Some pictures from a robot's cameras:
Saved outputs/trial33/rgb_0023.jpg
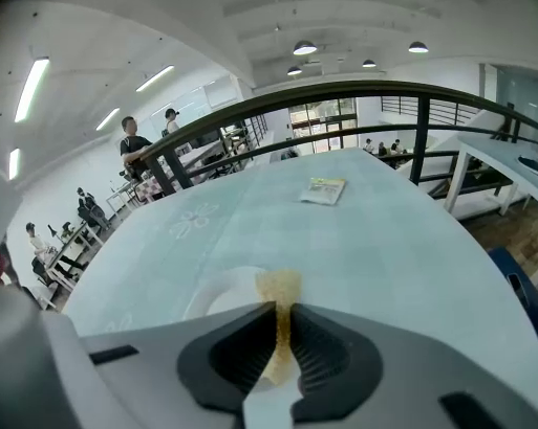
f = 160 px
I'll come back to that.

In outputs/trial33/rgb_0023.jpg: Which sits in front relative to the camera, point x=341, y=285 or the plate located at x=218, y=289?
point x=341, y=285
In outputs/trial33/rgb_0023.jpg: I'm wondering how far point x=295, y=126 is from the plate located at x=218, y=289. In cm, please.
743.1
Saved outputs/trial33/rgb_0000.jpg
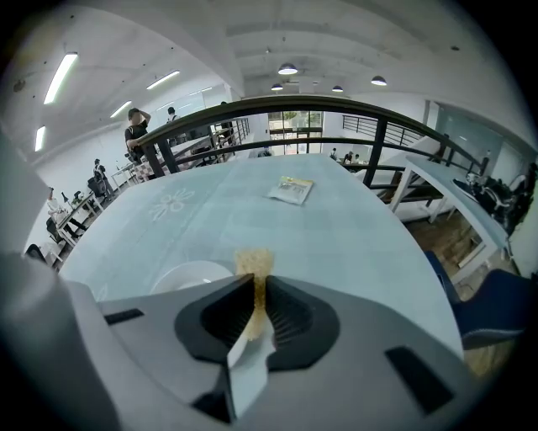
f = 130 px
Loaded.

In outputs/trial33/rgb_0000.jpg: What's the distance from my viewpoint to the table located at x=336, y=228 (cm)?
20.2
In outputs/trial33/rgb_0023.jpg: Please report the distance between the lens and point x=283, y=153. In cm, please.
711.8
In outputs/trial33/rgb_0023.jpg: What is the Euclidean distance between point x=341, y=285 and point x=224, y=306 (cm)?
15.8
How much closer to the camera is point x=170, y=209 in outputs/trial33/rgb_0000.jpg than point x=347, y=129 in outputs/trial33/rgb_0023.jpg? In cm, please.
36.1
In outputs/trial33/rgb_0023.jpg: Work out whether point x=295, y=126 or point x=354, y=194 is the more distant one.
point x=295, y=126
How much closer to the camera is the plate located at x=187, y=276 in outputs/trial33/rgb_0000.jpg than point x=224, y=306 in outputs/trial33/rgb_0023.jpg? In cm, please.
3.6
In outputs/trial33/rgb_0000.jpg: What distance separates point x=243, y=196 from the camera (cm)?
31.0
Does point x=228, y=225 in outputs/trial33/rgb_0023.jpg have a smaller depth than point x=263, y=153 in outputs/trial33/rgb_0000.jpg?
Yep.
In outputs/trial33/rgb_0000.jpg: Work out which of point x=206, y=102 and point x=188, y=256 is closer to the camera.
point x=188, y=256
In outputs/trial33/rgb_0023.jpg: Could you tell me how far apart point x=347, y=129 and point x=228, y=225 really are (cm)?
73.0
